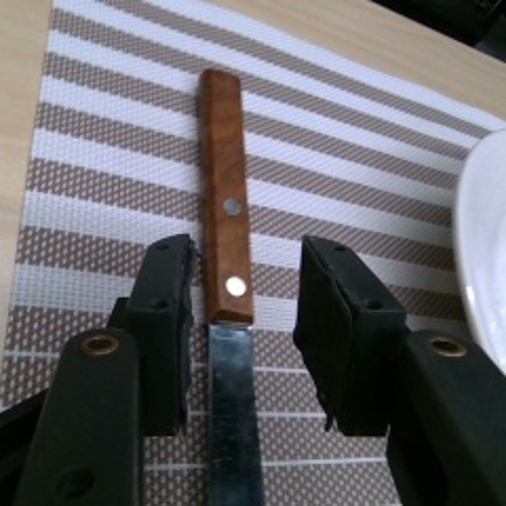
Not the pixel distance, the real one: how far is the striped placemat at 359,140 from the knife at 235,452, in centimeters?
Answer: 15.7 centimeters
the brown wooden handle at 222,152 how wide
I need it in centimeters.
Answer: 1.3 centimeters
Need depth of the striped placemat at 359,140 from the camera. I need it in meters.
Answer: 0.206 meters
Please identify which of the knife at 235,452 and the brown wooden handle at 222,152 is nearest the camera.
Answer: the knife
